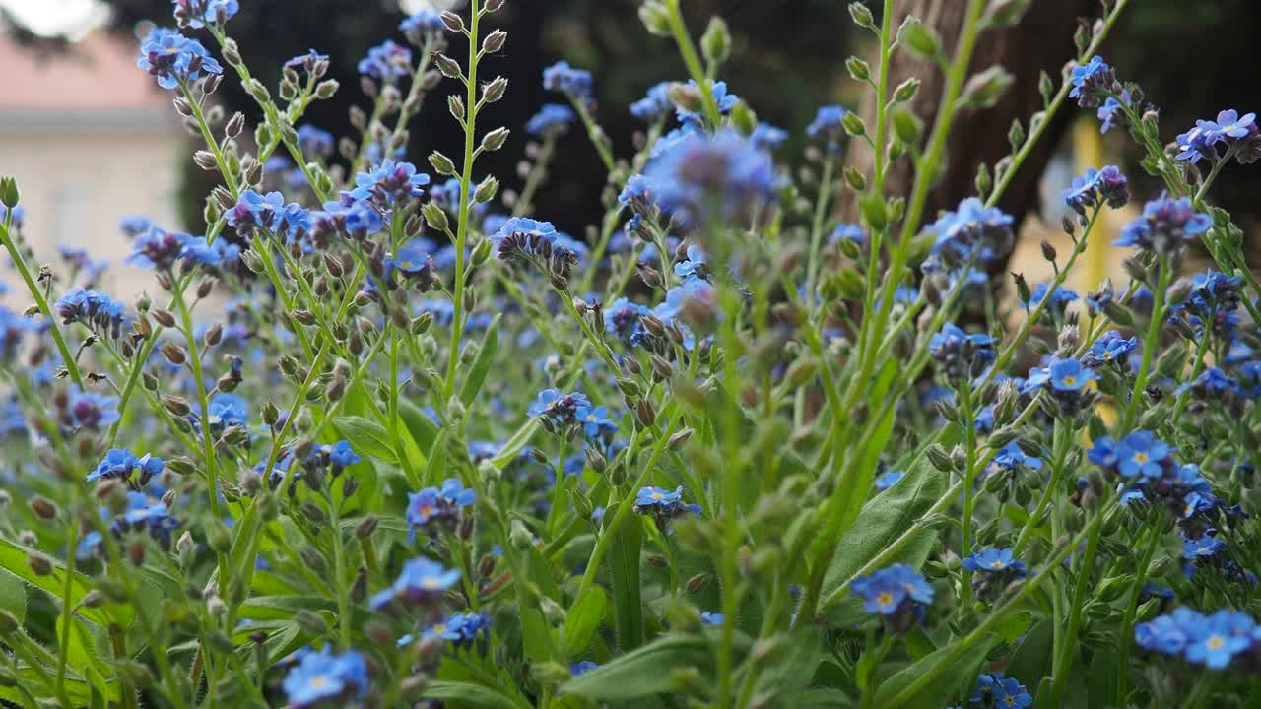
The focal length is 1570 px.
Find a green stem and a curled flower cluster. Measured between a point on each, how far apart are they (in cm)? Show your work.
Green stem: at (203, 421), depth ≈ 38.9 cm
Curled flower cluster: at (711, 178), depth ≈ 28.8 cm
Offset in the image plane ≈ 13.0 cm
Depth offset = 38.9 - 28.8 = 10.1 cm
Distance = √(offset in the image plane² + depth offset²) = √(13.0² + 10.1²) = 16.5 cm
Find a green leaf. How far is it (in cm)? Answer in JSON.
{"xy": [886, 532], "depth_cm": 39.9}
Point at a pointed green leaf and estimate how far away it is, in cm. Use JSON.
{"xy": [643, 670], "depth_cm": 32.9}
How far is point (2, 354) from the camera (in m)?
0.332
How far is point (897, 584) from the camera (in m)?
0.344
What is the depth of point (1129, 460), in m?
0.352
